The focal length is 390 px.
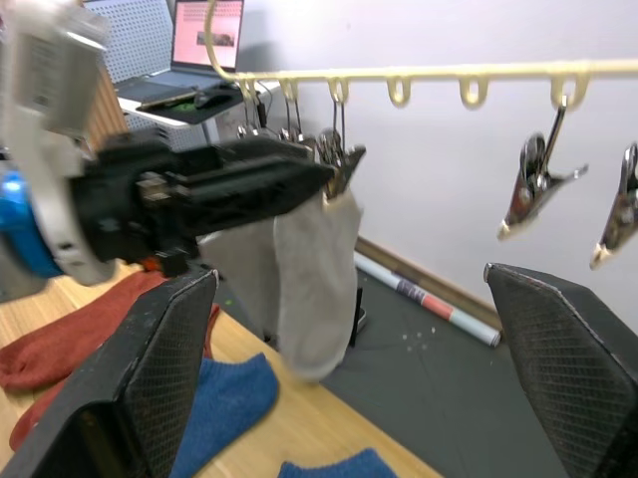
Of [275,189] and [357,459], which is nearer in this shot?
[275,189]

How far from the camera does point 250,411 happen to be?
338 millimetres

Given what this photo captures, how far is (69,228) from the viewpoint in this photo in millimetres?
153

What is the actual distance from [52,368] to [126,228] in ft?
1.01

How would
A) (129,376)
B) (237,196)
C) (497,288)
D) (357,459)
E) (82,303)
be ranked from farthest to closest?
(82,303), (357,459), (237,196), (497,288), (129,376)

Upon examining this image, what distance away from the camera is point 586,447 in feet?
0.22

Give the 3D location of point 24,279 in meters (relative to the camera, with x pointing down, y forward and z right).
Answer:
(0.019, 0.163, -0.125)

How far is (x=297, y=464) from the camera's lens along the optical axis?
0.31 m

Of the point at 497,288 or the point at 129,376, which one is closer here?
the point at 129,376

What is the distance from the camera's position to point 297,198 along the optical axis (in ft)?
0.56

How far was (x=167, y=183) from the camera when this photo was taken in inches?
6.17

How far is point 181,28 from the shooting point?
1.26m

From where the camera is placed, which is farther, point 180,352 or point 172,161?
point 172,161

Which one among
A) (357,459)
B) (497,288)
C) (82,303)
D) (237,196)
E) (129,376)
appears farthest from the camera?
(82,303)

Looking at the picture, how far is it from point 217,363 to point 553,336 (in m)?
0.34

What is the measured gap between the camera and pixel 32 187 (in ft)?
0.47

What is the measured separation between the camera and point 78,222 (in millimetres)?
154

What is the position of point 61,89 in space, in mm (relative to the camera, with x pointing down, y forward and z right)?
(-51, 134, -90)

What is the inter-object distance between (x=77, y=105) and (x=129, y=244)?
57mm

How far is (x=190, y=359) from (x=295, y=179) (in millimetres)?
97

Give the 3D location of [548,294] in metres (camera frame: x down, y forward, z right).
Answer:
(0.012, 0.078, 0.046)

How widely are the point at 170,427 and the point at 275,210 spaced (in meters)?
0.11

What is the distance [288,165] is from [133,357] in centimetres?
11.3
